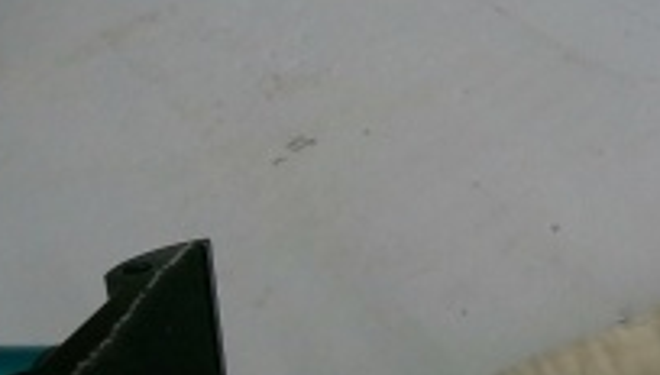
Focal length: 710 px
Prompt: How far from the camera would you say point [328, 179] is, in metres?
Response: Somewhere near 0.213 metres.

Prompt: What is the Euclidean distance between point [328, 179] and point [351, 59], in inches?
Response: Around 2.3 inches.

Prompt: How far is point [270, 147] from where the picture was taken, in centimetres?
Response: That's 22.6 centimetres.

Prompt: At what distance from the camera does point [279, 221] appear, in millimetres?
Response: Roughly 203 millimetres from the viewpoint.

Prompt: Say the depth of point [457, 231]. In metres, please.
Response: 0.194 metres from the camera.

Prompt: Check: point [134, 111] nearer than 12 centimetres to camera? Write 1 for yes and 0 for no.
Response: 0

